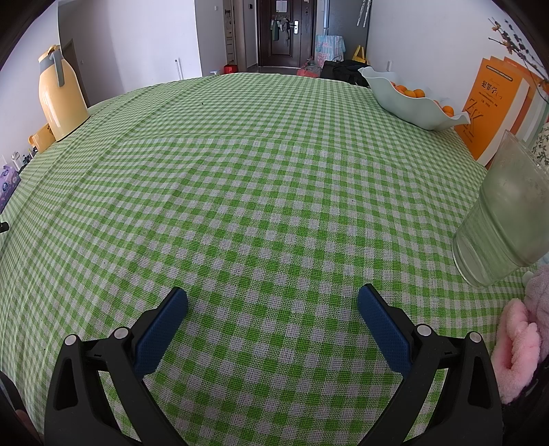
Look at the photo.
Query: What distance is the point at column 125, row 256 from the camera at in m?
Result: 0.132m.
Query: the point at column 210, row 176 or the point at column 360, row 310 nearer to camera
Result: The point at column 360, row 310.
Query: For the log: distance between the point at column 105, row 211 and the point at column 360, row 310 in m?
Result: 0.231m.
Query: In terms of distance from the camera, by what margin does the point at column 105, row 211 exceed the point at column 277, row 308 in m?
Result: 0.046m.
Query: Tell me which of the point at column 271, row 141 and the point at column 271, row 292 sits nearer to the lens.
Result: The point at column 271, row 292.
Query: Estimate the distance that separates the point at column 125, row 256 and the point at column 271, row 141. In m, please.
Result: 0.179m.
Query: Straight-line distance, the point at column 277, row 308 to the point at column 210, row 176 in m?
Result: 0.127m.
